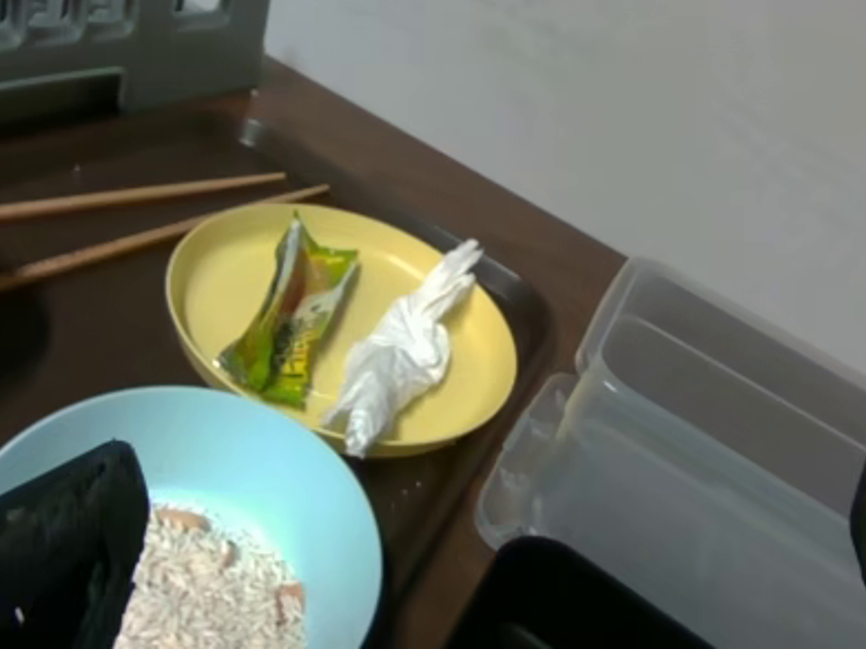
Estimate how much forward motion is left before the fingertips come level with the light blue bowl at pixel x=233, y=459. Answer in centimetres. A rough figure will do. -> About 13 centimetres.
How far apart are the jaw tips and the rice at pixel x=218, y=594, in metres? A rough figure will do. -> About 0.19 metres.
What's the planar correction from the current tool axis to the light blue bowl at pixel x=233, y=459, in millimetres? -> 94 millimetres left, then 107 millimetres down.
